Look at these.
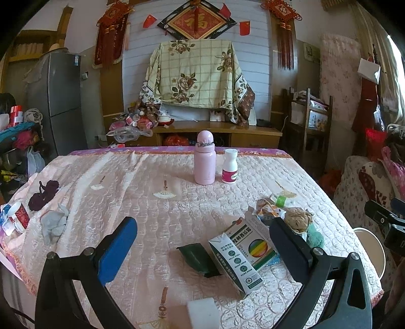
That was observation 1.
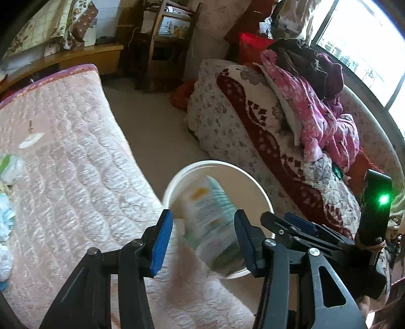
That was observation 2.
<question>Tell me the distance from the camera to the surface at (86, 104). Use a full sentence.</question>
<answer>The depth of the surface at (86, 104) is 23.3 centimetres.</answer>
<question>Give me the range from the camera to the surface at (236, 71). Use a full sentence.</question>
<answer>From the viewpoint of this photo, the surface at (236, 71) is 53.0 centimetres away.</answer>
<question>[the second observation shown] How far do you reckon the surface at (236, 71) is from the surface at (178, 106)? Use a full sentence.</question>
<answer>Taking depth into account, the surface at (236, 71) and the surface at (178, 106) are 63.6 centimetres apart.</answer>
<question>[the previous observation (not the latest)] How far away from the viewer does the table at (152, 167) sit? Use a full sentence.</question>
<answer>The depth of the table at (152, 167) is 59.1 centimetres.</answer>
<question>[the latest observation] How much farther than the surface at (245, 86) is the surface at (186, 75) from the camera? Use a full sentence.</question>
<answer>Along the optical axis, the surface at (186, 75) is offset behind the surface at (245, 86) by 67.3 centimetres.</answer>
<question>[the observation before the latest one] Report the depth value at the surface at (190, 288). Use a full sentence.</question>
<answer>The surface at (190, 288) is at a depth of 20.7 centimetres.</answer>
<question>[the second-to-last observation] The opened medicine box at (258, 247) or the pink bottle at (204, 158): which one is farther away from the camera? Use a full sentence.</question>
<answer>For the opened medicine box at (258, 247) versus the pink bottle at (204, 158), the deeper object is the pink bottle.</answer>
